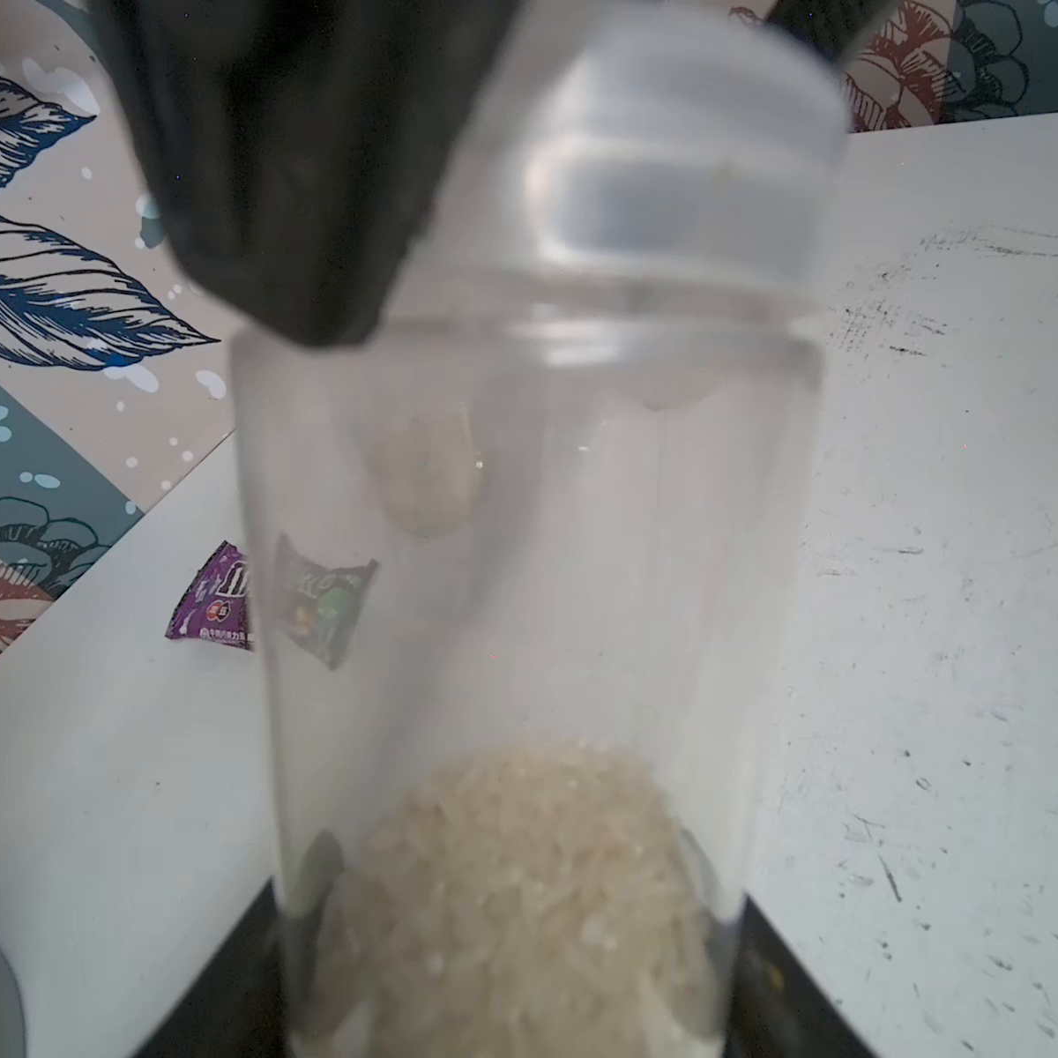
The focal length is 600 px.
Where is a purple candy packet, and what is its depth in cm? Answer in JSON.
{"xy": [211, 614], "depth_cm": 33.9}
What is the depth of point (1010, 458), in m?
0.259
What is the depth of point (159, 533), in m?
0.441
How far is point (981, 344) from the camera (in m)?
0.303
